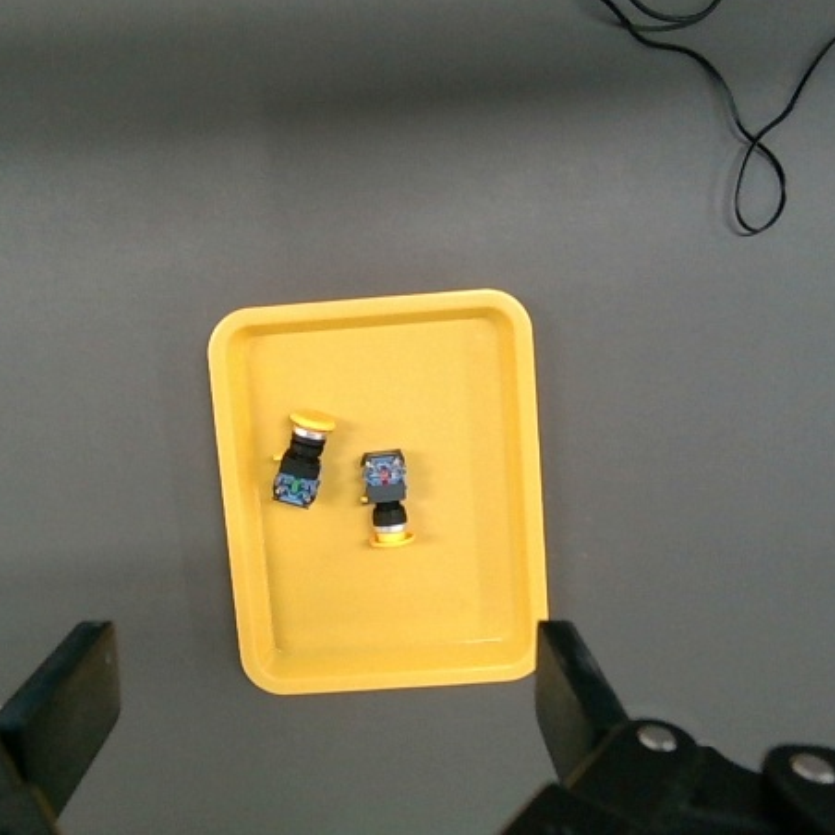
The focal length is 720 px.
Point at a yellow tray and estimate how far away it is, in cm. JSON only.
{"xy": [425, 374], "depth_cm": 61.2}
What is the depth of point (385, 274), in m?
0.607
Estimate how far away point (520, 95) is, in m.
0.588
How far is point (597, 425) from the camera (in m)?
0.612
